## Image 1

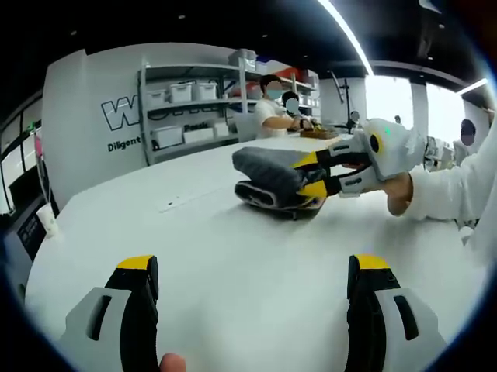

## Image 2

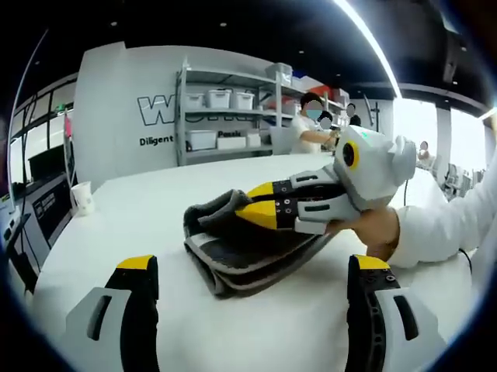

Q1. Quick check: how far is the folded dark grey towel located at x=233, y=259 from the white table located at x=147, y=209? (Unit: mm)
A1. The real-world distance between the folded dark grey towel located at x=233, y=259 and the white table located at x=147, y=209 is approximately 312 mm.

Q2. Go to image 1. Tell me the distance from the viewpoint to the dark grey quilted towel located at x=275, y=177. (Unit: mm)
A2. The depth of the dark grey quilted towel located at x=275, y=177 is 246 mm.

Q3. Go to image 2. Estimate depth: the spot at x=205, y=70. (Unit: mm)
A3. From the lens, the spot at x=205, y=70 is about 1699 mm away.

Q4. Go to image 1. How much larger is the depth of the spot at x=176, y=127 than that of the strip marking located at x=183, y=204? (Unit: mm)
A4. Compared with the strip marking located at x=183, y=204, the spot at x=176, y=127 is farther from the lens by 1660 mm.

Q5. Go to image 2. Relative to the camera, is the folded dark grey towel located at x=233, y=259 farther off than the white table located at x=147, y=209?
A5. No.

